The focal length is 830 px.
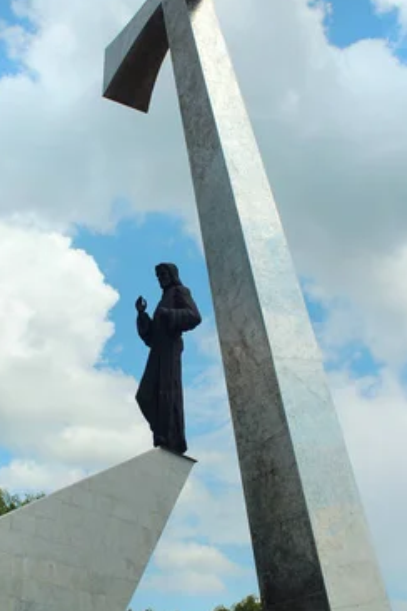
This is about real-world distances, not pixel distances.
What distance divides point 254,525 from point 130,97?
28.7 feet

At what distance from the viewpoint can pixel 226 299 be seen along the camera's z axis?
992cm

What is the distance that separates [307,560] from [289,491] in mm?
697

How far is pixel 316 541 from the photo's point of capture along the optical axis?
8.13 metres

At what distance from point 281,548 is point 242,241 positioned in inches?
136

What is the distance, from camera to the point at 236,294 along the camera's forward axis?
384 inches

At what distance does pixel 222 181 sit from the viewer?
10246mm

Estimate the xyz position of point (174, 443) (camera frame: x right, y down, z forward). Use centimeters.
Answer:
(-35, 166, 1008)

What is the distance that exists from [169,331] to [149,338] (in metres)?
0.37

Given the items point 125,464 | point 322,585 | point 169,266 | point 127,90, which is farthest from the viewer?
point 127,90

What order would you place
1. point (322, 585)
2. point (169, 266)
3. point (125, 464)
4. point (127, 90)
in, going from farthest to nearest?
point (127, 90), point (169, 266), point (125, 464), point (322, 585)

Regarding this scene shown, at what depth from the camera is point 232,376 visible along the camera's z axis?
9.62 meters

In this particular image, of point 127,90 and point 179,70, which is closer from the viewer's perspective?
point 179,70

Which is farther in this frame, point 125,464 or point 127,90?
point 127,90

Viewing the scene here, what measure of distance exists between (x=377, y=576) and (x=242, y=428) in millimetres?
2098

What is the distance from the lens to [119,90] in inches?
583

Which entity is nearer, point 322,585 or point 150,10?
point 322,585

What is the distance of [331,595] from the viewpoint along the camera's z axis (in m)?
7.88

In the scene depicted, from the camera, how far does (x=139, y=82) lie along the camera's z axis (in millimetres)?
14712

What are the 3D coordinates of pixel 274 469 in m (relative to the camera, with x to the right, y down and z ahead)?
(0.74, 1.71, 8.78)

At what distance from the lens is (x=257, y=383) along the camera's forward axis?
30.2 ft

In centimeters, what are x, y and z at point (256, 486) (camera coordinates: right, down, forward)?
(56, 194, 903)

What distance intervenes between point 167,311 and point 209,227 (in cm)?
130
